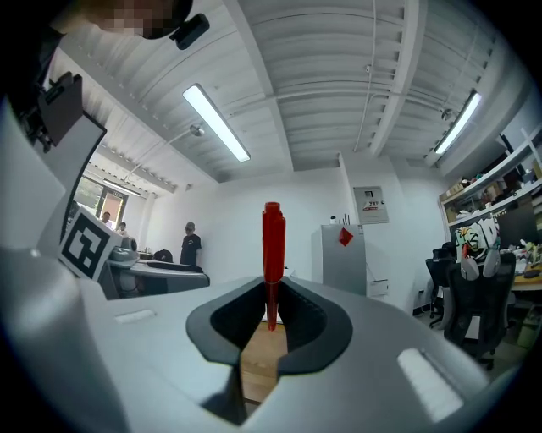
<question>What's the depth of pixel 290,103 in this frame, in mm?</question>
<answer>1253 mm.</answer>
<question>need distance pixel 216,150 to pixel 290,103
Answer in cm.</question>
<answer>146.1 cm.</answer>
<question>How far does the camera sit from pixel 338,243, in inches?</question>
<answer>48.6 in.</answer>
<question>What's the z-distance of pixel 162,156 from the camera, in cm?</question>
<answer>203.5 cm.</answer>
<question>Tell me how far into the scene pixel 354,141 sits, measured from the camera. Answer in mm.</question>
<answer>1683 mm.</answer>
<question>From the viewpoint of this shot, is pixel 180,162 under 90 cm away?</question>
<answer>No.</answer>
